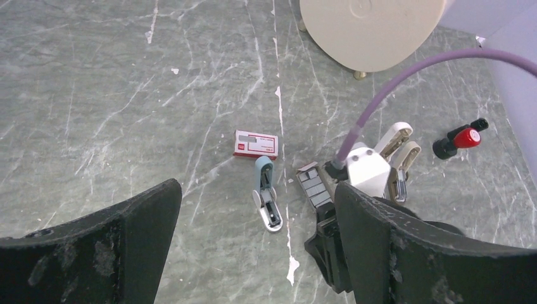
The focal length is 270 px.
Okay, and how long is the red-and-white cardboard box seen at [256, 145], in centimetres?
7 centimetres
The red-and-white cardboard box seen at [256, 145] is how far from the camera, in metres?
0.42 metres
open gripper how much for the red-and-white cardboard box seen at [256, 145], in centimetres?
4 centimetres
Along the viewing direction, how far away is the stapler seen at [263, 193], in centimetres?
40 centimetres
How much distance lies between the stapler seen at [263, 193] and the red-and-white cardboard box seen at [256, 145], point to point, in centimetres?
8 centimetres
